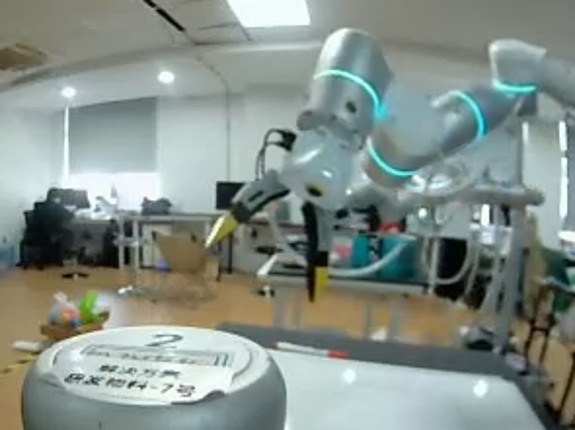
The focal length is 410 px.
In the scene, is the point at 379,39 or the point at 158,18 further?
the point at 379,39

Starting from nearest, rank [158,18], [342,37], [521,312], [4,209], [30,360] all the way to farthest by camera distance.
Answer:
[342,37], [30,360], [158,18], [521,312], [4,209]

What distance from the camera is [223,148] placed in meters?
5.336

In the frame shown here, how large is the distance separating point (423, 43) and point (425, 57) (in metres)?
0.149

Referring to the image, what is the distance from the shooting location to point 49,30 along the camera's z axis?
119.67 inches

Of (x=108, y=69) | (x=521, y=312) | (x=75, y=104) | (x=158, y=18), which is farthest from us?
(x=75, y=104)

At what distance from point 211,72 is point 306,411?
465.2cm

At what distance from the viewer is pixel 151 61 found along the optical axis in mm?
4066

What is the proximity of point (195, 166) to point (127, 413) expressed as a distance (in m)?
5.480

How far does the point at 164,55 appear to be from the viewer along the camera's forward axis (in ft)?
13.051

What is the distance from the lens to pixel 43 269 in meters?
4.760

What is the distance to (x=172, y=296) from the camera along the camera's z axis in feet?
13.145

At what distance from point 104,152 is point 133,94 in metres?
0.946

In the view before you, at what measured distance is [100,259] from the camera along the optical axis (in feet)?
16.930

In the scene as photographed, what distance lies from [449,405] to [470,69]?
4223mm

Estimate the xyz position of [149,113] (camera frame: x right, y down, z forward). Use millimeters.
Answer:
(-1813, -1442, 5356)

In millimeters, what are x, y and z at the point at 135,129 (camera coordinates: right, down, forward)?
(-2023, -1240, 5372)

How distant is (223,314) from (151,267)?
1747mm

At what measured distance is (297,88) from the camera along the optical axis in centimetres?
520.4

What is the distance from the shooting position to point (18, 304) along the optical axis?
3.222 meters

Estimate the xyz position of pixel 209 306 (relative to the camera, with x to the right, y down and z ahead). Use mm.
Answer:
(-735, 873, 3816)

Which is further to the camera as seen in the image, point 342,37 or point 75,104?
point 75,104
